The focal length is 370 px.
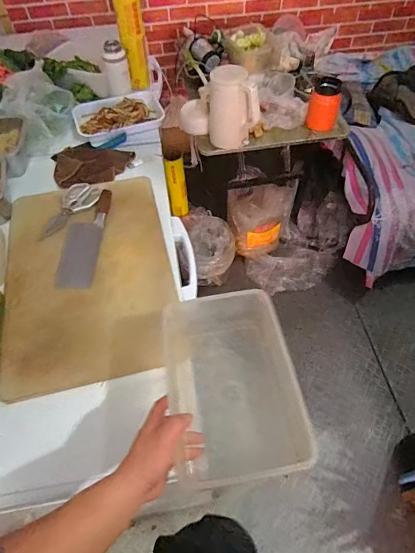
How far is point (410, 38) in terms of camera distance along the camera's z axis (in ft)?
6.620

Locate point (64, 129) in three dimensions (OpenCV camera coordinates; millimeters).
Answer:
(-484, -499, 1240)

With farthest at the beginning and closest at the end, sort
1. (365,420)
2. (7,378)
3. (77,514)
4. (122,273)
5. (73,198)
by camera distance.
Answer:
1. (365,420)
2. (73,198)
3. (122,273)
4. (7,378)
5. (77,514)

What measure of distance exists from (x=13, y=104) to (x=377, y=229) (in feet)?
4.669

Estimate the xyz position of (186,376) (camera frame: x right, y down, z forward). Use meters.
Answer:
(-0.037, 0.178, 0.652)

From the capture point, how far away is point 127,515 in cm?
44.1

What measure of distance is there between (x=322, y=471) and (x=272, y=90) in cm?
148.3

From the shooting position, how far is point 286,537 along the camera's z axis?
1264 mm

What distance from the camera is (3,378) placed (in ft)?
2.498

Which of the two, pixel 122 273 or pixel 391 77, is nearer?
pixel 122 273

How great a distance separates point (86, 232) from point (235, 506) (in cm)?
108.3

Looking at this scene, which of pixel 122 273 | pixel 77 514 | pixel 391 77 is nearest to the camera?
pixel 77 514

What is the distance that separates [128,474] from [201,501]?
1.023 m

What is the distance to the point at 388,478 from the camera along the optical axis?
135.2 centimetres

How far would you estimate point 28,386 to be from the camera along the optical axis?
751 mm

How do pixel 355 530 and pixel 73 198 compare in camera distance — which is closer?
pixel 73 198

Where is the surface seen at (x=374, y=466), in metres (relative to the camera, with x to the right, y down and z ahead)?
(0.622, 0.709, 1.368)

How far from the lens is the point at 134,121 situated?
1.292 meters

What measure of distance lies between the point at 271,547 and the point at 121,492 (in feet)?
3.561

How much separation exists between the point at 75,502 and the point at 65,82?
147.4cm

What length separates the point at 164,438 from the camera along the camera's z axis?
1.547ft

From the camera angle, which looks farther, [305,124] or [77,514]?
[305,124]

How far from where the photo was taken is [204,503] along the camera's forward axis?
1306mm
